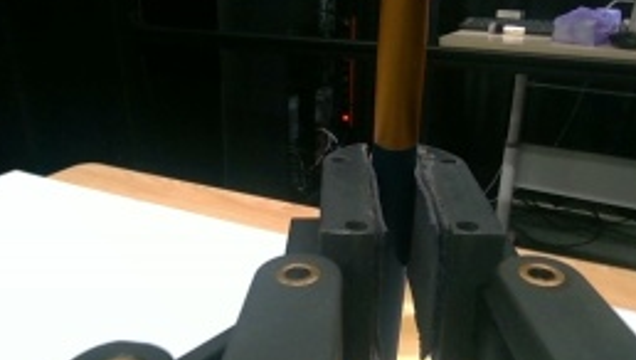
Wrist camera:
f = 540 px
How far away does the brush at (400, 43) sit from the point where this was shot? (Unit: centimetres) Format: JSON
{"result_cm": 8.8}
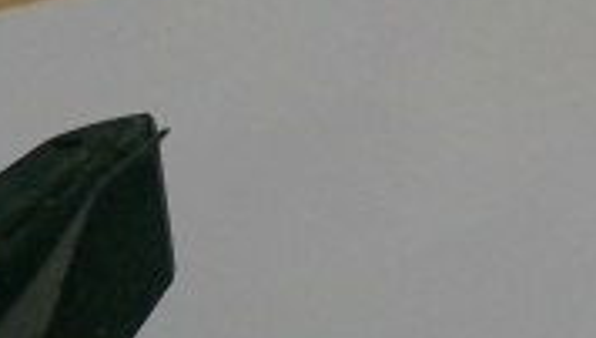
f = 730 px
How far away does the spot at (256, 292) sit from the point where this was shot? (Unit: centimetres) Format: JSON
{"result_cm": 23.6}
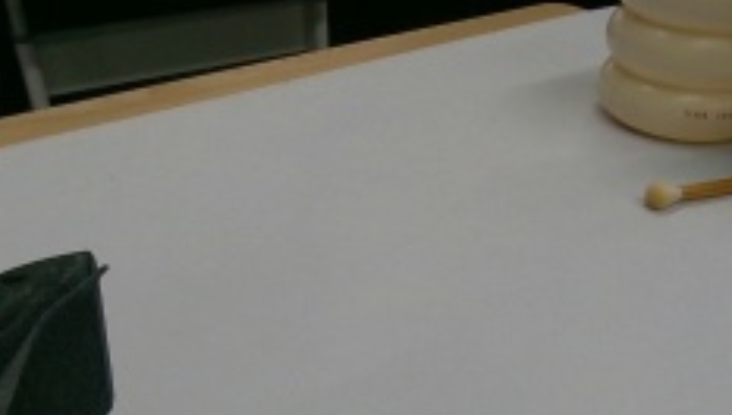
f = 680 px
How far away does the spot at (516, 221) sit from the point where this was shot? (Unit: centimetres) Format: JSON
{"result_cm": 33.2}
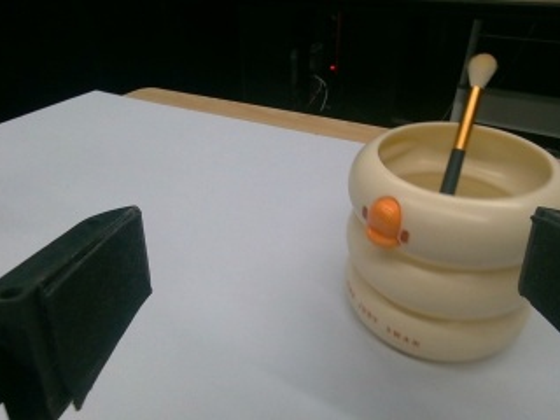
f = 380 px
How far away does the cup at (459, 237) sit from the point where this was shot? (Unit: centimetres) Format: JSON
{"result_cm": 14.5}
